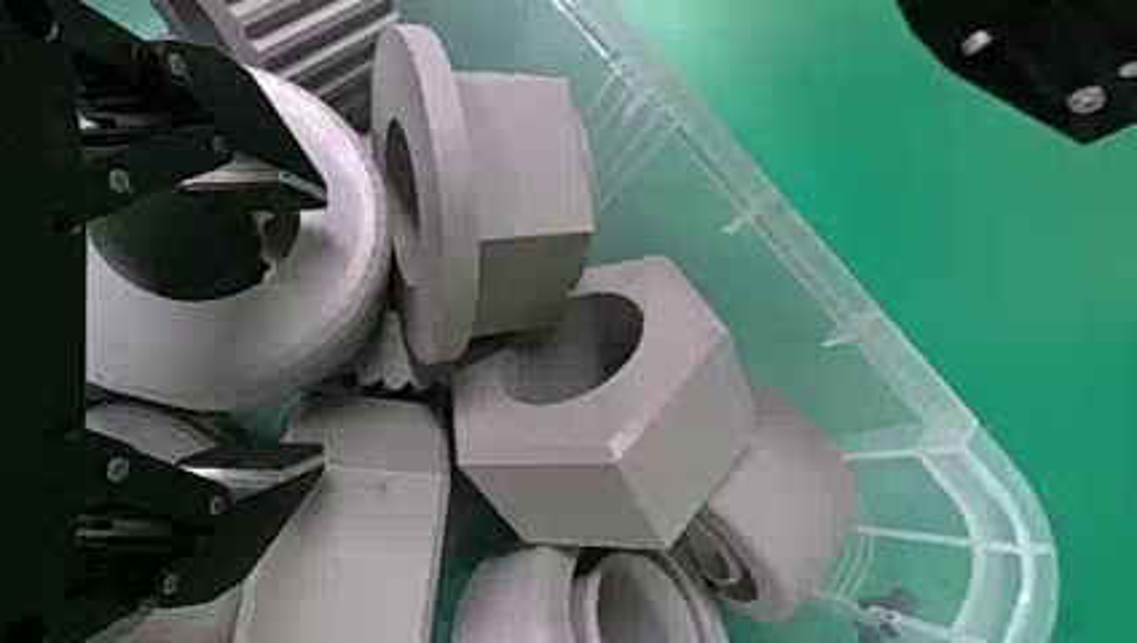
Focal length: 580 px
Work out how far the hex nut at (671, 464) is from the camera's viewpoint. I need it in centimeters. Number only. 15.8
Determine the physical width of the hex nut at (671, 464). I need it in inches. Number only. 3.5
